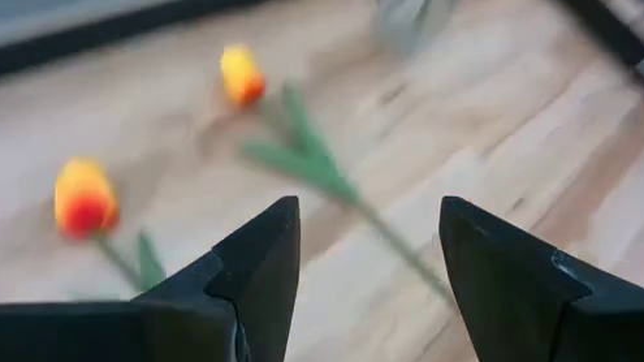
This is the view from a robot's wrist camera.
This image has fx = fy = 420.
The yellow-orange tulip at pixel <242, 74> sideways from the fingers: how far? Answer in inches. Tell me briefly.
It's 3.2 inches to the left.

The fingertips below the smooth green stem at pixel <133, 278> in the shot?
No.

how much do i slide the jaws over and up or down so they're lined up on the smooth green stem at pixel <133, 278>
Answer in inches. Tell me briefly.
Correction is 5.4 inches to the left and 4.5 inches down.

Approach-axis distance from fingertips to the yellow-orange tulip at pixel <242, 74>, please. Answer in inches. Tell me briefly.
Still 9.1 inches.

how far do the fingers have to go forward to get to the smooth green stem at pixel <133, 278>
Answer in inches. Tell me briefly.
Estimated 4.8 inches.

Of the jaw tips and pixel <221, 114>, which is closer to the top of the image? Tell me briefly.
Pixel <221, 114> is nearer the top of the image than the jaw tips.

